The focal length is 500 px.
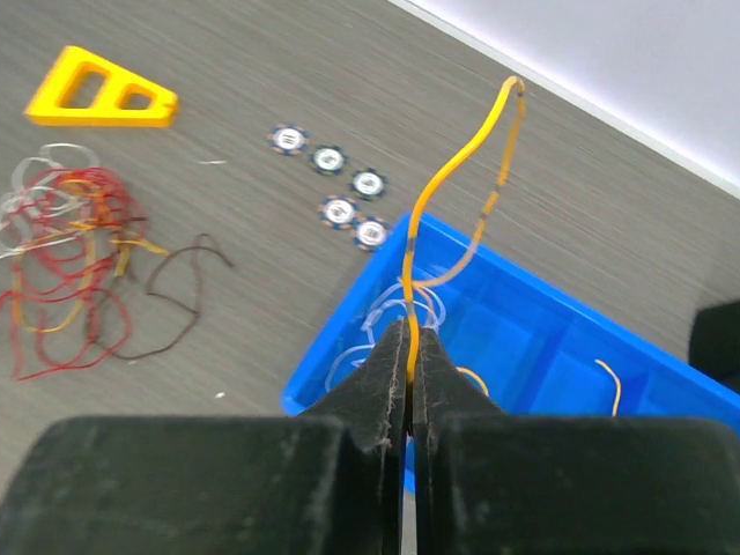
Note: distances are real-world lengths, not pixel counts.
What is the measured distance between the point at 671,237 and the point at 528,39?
11.91 inches

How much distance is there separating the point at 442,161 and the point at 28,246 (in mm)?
411

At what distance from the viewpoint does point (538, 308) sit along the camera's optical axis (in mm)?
432

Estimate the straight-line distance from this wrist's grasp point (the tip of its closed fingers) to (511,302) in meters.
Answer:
0.325

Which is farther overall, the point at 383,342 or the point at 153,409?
the point at 153,409

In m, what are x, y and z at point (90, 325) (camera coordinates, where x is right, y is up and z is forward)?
(-0.242, -0.042, 0.460)

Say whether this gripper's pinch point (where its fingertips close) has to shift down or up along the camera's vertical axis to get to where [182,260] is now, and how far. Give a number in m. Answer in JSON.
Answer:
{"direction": "up", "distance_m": 0.033}

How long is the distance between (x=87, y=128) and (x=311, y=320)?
1.017ft

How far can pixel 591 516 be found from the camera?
0.029 meters

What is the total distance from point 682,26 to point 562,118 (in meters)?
0.155

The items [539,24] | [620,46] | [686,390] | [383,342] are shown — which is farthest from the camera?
[539,24]

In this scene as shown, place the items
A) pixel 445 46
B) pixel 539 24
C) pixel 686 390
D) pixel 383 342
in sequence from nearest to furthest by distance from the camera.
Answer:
pixel 383 342 < pixel 686 390 < pixel 539 24 < pixel 445 46

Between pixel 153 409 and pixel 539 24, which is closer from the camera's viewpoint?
pixel 153 409

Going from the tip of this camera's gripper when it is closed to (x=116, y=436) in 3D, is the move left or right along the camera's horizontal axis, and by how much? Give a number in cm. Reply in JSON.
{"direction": "left", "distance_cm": 2.9}

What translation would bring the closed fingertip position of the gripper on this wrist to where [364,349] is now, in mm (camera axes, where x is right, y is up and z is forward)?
(-16, -49, 310)

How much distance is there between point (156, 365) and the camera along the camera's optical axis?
0.450 meters

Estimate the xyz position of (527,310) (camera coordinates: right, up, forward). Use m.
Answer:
(0.145, -0.030, 0.445)

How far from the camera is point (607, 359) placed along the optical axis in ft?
1.426

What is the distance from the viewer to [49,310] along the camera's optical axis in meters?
0.464

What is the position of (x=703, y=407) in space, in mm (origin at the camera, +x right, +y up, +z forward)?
(288, -112, 401)

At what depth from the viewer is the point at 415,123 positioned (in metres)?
0.577

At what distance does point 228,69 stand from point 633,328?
0.529 meters

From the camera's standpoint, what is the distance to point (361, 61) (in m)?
0.607

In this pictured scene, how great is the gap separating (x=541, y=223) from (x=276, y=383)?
32.3 centimetres

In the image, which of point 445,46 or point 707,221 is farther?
point 445,46

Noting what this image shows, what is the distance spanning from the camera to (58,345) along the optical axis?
1.485ft

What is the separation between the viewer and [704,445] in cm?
3.1
